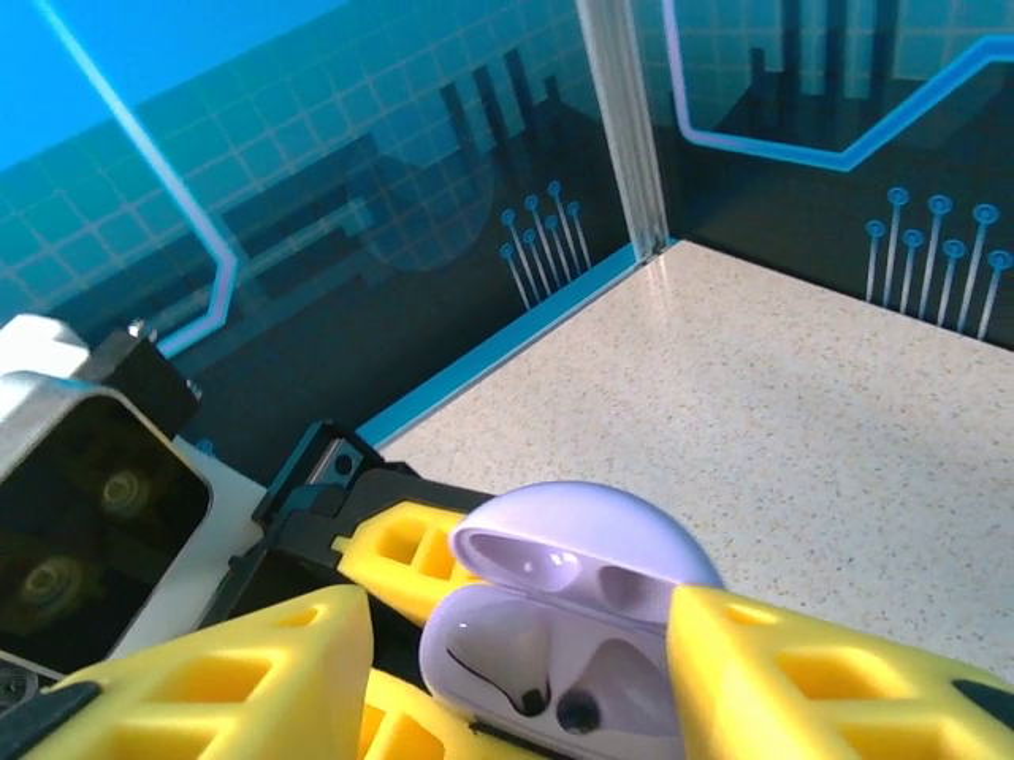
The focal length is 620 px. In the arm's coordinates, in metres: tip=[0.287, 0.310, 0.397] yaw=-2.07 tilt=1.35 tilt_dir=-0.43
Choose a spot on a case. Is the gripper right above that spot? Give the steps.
Case: at (555, 656)
Spot straight below the gripper: (546, 665)
Error right in the image ≈ 0.001 m
Error up in the image ≈ 0.002 m
Image right, in the arm's axes = (cos(yaw), sin(yaw)) = (cos(-2.07), sin(-2.07)) = (-0.479, -0.878)
Image up, in the arm's axes = (-sin(yaw), cos(yaw)) = (0.878, -0.479)
Move = error right × image right + error up × image up = 0.001 × (-0.479, -0.878) + 0.002 × (0.878, -0.479) = (0.001, -0.002) m
Goal = tip + move = (0.287, 0.310) + (0.001, -0.002) = (0.288, 0.308) m
Length of the move = √(0.001² + (-0.002)²) = 0.002 m
Lined up (within 0.02 m)? 0.002 < 0.02, so yes
